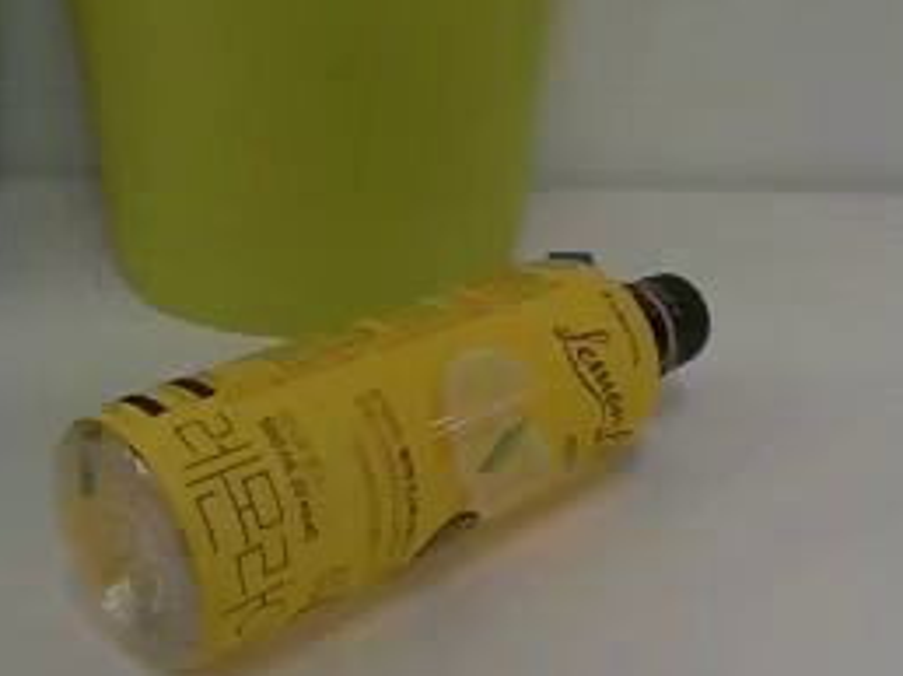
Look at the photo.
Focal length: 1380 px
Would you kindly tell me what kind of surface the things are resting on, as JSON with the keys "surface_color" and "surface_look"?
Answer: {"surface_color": "white or light grey", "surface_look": "plain and smooth"}
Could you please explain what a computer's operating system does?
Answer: An operating system manages a computer's hardware and lets other programs run on it.
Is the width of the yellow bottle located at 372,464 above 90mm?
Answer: no
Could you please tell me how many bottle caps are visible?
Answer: There is one bottle cap visible.
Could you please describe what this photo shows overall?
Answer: A bottle with a yellow wrapper and a dark cap lies on its side on a pale surface. Behind it stands a blurry yellow-green object that narrows towards its base, against a plain, light grey background.
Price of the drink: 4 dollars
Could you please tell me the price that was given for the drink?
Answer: 4 dollars
